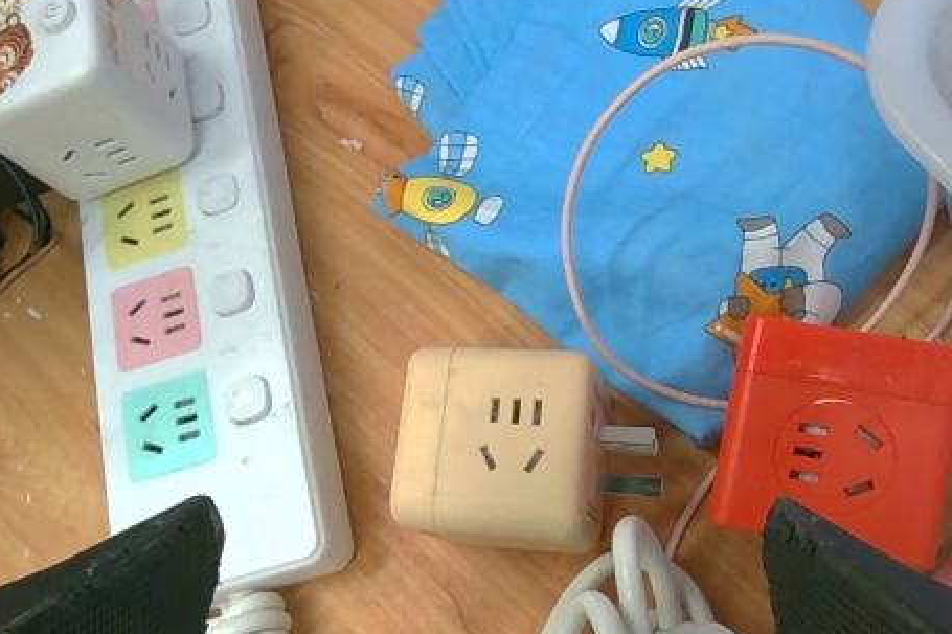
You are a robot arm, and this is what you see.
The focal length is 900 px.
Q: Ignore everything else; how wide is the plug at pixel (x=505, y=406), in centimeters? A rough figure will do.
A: I'd estimate 6 centimeters.
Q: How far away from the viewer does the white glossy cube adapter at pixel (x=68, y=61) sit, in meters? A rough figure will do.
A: Approximately 0.29 meters.
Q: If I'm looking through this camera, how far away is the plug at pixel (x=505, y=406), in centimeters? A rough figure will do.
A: It's 26 centimeters away.
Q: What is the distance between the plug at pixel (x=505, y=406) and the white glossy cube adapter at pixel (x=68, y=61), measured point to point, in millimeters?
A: Roughly 182 millimeters in a straight line.
